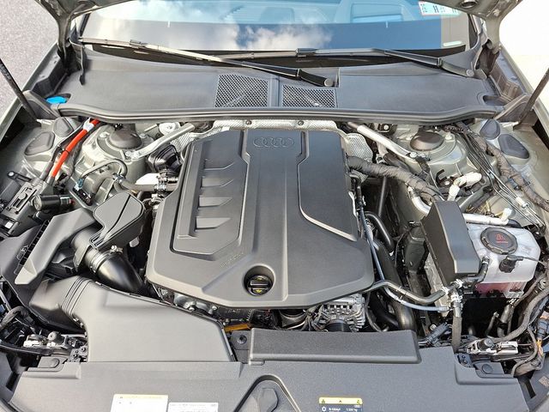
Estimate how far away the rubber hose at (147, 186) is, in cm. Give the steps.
Endpoints: (118, 184), (176, 188)
Physical span ≈ 17.2 cm
Span in pixels = sqrt((176 - 118)^2 + (188 - 184)^2) = 58 px
Focal length ≈ 400 px
Distance from the camera = focal length * physical span / span in pixels = 400 * 17.2 / 58 = 118.6 cm
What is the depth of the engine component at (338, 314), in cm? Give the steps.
Endpoints: (311, 321), (366, 321)
Physical span ≈ 14.9 cm
Span in pixels = 366 - 311 = 55 px
Distance from the camera = focal length * physical span / span in pixels = 400 * 14.9 / 55 = 108.4 cm
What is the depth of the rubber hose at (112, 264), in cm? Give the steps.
Endpoints: (74, 236), (141, 293)
Physical span ≈ 23.8 cm
Span in pixels = sqrt((141 - 74)^2 + (293 - 236)^2) = 88 px
Distance from the camera = focal length * physical span / span in pixels = 400 * 23.8 / 88 = 108.2 cm
